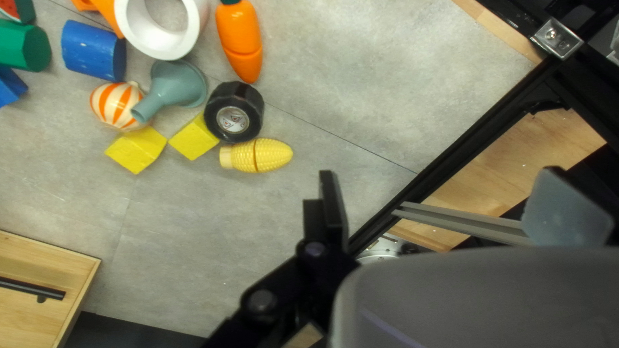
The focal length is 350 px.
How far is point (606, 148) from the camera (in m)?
0.375
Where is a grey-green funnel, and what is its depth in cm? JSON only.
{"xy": [177, 79], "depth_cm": 31.9}
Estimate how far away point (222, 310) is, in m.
0.676
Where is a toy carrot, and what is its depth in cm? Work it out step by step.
Position in the image: (241, 25)
Edge pixels: (221, 44), (260, 36)
Apparent size = √((260 − 221)² + (44 − 36)²) = 40 px
Real size ≈ 3.2 cm
Depth = focal length × real size ÷ apparent size = 350 × 3.2 ÷ 40 = 28.0 cm
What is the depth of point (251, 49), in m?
0.287
